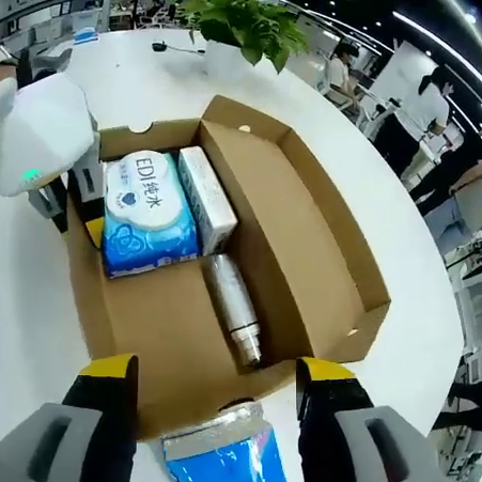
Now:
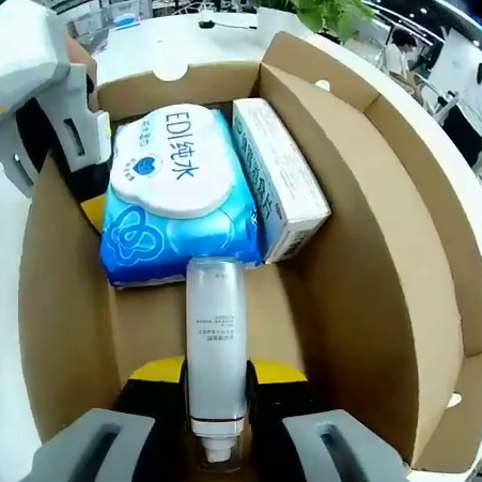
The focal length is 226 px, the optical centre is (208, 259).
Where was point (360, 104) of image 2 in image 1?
[275, 138]
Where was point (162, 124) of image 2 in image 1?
[135, 168]
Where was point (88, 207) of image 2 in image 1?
[90, 225]
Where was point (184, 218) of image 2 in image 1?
[155, 230]
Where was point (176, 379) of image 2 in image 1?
moved
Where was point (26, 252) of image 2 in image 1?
[70, 251]
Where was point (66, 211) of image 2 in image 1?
[76, 228]
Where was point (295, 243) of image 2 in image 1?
[219, 241]
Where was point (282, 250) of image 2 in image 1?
[212, 246]
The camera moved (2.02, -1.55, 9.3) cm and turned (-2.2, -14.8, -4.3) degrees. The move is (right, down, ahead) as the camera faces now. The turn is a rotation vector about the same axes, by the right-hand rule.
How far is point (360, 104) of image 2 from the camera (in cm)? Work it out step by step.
Same point in image 1: (275, 138)
Lens distortion: too large to triangulate
Depth: about 16.8 cm
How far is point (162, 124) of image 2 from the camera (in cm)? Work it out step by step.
Same point in image 1: (135, 168)
Lens distortion: too large to triangulate
Depth: about 14.0 cm
